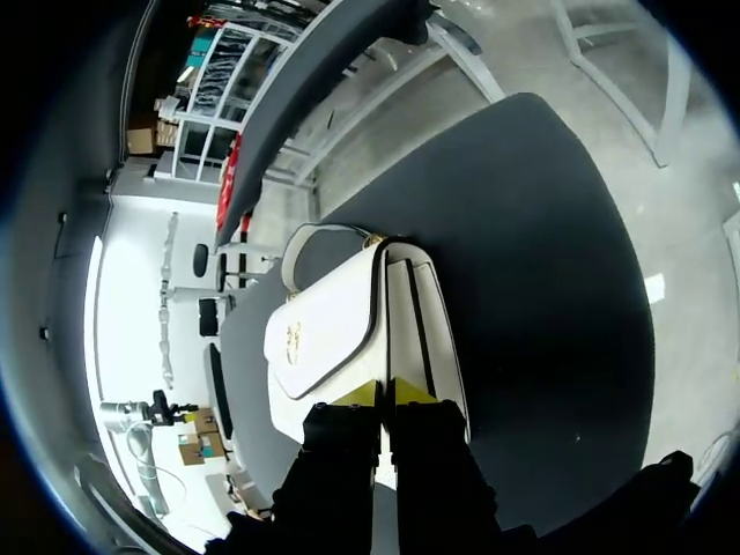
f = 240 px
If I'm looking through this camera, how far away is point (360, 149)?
1.56 metres

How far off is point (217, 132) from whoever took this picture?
2.53 metres

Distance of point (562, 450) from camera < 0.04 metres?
No

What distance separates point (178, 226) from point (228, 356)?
3.14 metres

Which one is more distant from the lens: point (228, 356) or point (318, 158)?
Point (318, 158)

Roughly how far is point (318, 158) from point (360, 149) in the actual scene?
0.34 metres

